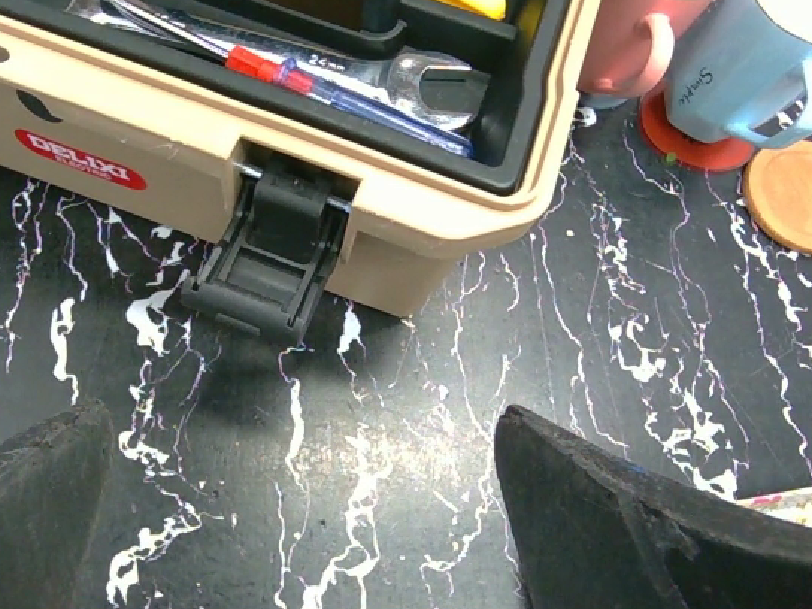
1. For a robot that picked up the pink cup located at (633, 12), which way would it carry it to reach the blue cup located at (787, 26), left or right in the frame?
right
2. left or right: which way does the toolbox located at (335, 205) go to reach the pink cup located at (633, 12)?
right
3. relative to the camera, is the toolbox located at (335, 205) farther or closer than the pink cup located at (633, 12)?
closer
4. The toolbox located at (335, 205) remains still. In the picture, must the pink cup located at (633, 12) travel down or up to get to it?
down
